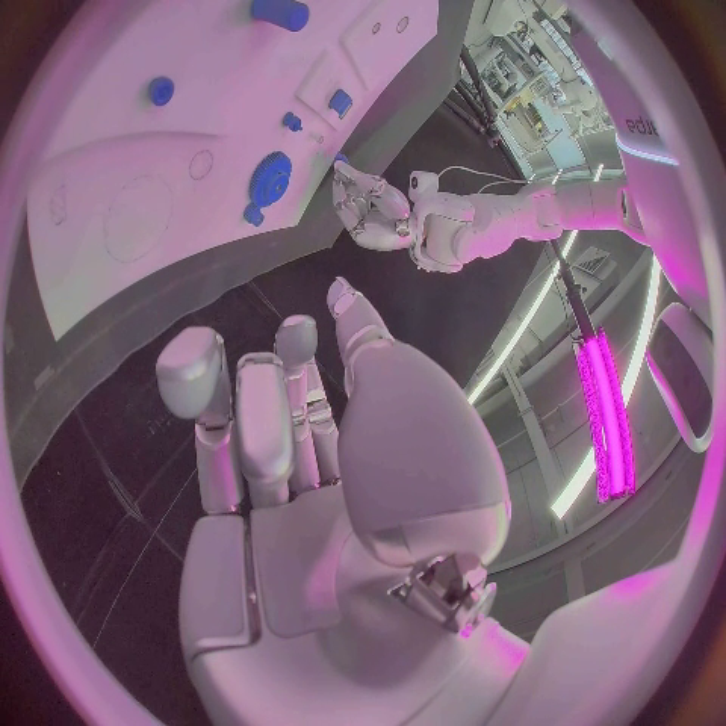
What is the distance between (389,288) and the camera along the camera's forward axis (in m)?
1.071

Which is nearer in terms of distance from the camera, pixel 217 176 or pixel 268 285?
pixel 217 176

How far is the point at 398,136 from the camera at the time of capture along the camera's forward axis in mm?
415

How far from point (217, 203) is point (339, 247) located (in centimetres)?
87.3

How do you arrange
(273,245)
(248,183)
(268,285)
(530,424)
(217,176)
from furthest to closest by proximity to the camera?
(530,424) > (268,285) > (273,245) > (248,183) > (217,176)

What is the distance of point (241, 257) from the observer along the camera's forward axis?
0.939ft

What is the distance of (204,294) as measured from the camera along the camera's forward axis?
0.253 m

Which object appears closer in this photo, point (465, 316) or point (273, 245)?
point (273, 245)

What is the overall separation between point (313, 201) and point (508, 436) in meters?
3.039

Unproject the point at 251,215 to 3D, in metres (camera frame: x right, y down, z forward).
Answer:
(-0.127, -0.145, 0.207)

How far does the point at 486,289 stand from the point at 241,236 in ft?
4.466

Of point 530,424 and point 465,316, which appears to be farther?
point 530,424

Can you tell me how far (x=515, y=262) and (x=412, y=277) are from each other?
2.665 ft

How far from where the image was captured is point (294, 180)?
25.2cm

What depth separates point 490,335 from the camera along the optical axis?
1213mm

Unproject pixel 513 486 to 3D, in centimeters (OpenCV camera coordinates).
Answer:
(212.9, 133.2, 208.2)

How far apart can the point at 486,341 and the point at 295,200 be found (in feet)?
4.451

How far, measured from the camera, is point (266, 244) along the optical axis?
1.085ft

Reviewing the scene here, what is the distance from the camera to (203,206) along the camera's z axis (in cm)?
14.4

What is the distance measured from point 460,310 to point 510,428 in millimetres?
2090

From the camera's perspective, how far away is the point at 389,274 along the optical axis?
1.046 meters

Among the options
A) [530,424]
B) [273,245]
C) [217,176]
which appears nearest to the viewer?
[217,176]

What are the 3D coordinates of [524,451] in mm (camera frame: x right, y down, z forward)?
(2248, 946, 2085)
